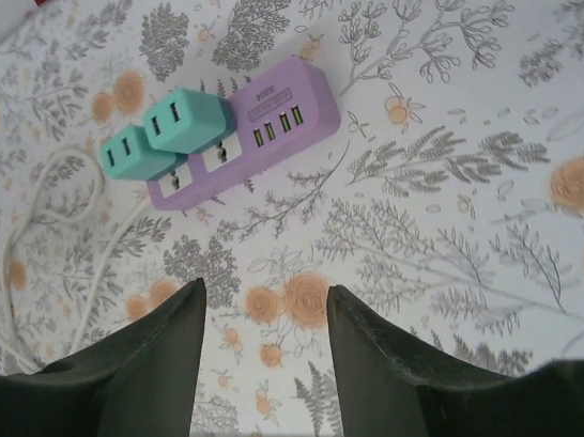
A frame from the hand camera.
Which sideways direction should the gripper take to line up with the plug located at (190, 121)?
left
Which direction, right or left, gets the plug located at (190, 121) over to the power strip located at (286, 111)?
right
